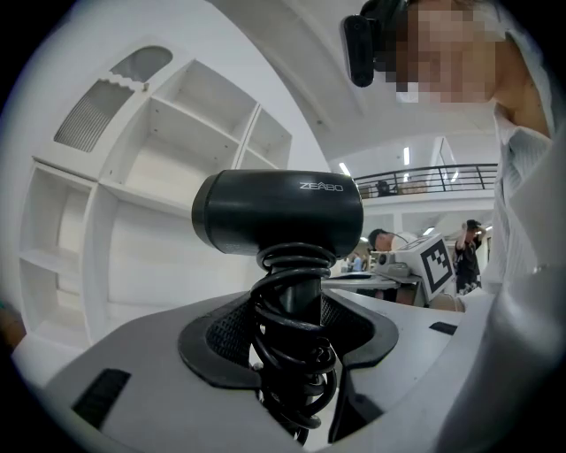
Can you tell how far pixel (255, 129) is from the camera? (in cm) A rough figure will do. 72 centimetres.
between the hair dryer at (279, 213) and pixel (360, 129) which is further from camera It would be pixel (360, 129).
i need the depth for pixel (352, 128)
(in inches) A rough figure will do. Maybe 131 inches.
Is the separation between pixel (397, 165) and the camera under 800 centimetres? yes
